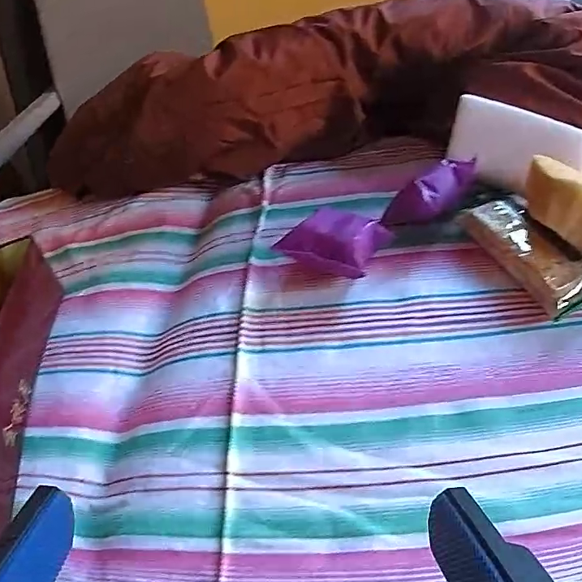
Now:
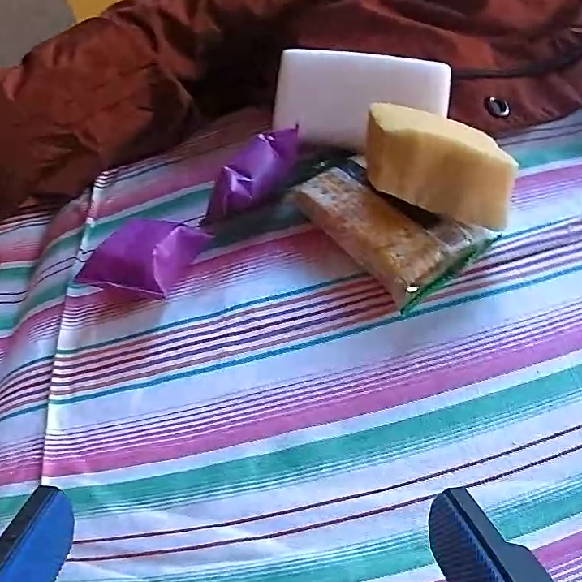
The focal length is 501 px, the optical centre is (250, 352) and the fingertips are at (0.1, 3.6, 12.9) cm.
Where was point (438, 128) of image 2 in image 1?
out of view
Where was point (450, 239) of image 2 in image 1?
out of view
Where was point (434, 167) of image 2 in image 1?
out of view
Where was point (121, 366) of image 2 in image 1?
[311, 329]
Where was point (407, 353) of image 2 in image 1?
[555, 353]
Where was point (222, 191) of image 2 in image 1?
[409, 200]
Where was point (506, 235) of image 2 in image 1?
out of view
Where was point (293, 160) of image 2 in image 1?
[465, 187]
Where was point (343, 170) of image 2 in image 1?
[505, 203]
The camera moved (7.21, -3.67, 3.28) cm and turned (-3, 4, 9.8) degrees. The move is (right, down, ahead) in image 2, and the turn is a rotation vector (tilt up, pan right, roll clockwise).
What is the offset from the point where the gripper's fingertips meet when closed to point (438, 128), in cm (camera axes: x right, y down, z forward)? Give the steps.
In image 1: out of view, so can't triangulate
Depth ≈ 19.2 cm
Right of the camera ≈ 8.2 cm
Down from the camera ≈ -9.8 cm
From the fingertips = (right, down, depth) - fingertips = (8.2, -9.8, 19.2) - (0.1, 3.6, 12.9) = (8.1, -13.4, 6.3) cm
Between the fingers? no
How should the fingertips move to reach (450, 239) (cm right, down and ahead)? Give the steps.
In image 1: out of view, so can't triangulate
Depth ≈ 20.0 cm
Right of the camera ≈ 8.7 cm
Down from the camera ≈ -4.9 cm
From the fingertips = (right, down, depth) - fingertips = (8.7, -4.9, 20.0) - (0.1, 3.6, 12.9) = (8.6, -8.5, 7.1) cm
Between the fingers? no
